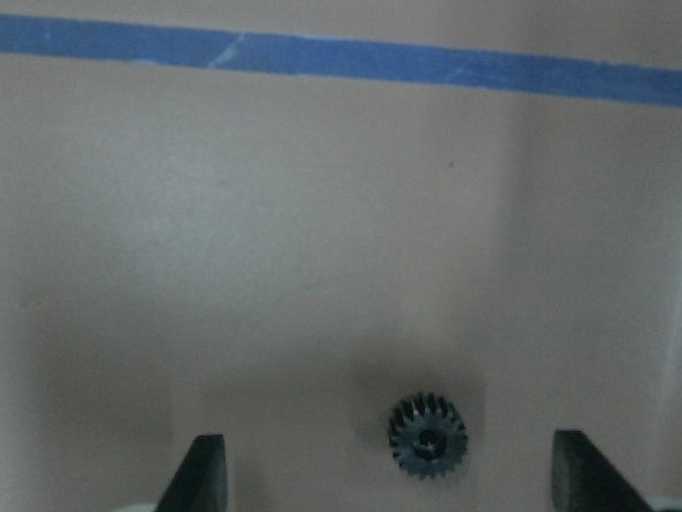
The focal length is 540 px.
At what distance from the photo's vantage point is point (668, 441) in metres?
0.16

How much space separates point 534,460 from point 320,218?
97 millimetres

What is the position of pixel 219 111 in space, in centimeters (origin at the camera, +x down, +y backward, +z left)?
(-3.9, -14.5, 3.3)

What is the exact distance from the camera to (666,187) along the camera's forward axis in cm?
14.9

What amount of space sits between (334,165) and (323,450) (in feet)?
0.28

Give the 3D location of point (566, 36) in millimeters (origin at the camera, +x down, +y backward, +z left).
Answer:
(-59, -142, -60)

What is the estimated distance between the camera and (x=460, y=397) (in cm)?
15.9

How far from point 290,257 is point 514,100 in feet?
0.25

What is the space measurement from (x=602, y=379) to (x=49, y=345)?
16.2cm

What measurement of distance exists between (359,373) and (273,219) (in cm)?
5.1

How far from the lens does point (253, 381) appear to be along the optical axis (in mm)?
158

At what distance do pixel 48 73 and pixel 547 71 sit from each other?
13.4cm

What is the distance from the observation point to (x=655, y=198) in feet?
0.49

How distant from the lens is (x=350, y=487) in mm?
163

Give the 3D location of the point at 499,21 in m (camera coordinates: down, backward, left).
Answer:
(-0.062, -0.142, -0.042)

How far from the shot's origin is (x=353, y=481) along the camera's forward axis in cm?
16.3

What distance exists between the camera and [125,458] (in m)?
0.16

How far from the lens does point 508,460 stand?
16.2 centimetres

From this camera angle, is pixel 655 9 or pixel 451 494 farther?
pixel 451 494
